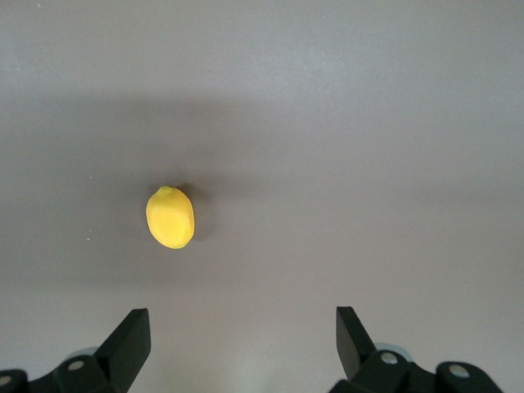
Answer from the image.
The arm's lateral step to align the jaws with the lemon near <169, 216> is 11 cm left.
In the gripper's forward direction, the gap from the tips to the lemon near <169, 216> measures 26 cm.
